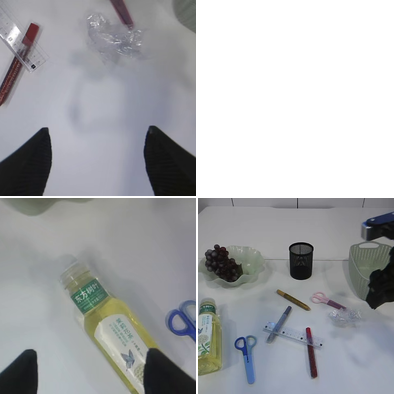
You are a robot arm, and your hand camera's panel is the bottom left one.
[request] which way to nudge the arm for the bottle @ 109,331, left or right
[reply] right
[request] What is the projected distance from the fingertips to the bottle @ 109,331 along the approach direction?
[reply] approx. 156 mm
